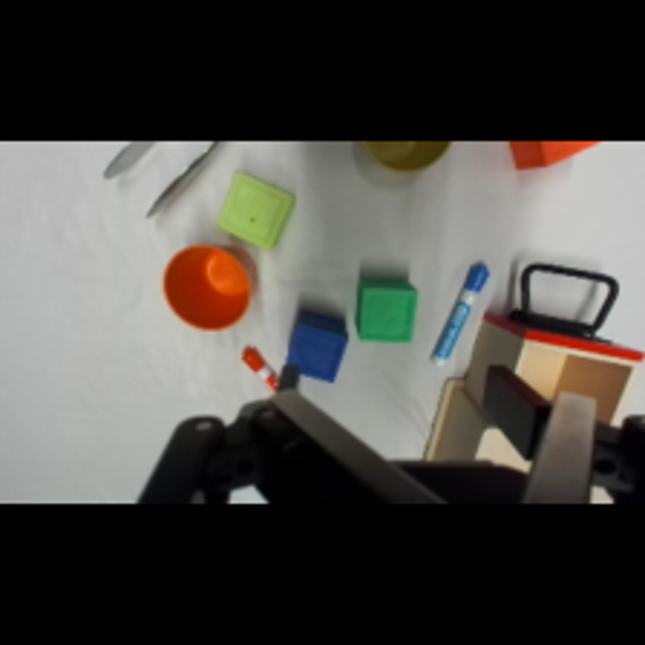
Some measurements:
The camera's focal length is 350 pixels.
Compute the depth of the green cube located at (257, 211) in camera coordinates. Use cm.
Approximately 32.5cm.
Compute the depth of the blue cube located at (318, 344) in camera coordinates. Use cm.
Approximately 36.6cm.
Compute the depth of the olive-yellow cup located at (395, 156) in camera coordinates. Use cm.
Approximately 34.7cm.
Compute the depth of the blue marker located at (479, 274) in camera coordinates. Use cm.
Approximately 37.6cm.
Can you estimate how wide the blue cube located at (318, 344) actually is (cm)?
It's about 5.8cm across.
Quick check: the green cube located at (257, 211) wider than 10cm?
no
